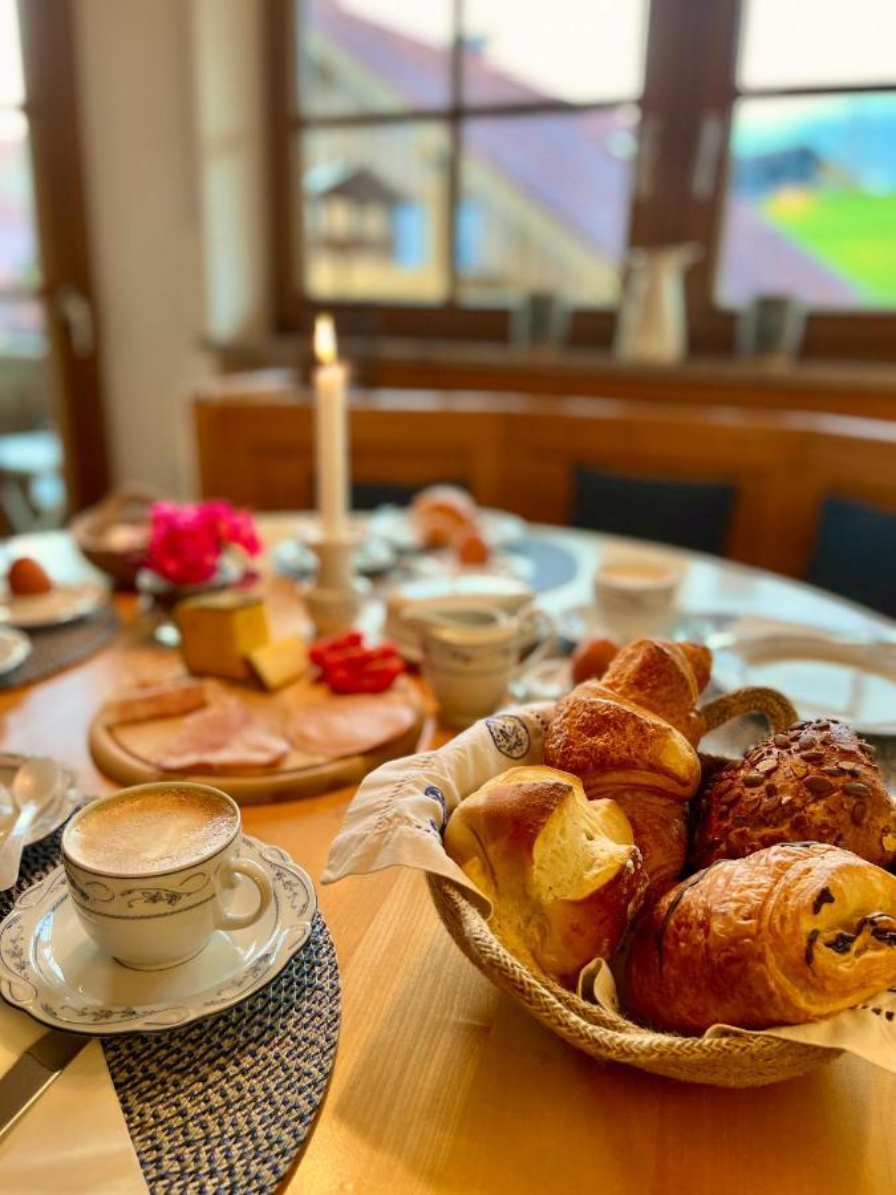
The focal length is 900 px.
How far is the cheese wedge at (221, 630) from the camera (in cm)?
102.9
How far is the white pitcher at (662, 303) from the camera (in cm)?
284.8
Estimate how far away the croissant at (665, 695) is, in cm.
63.6
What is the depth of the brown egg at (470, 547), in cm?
147.6
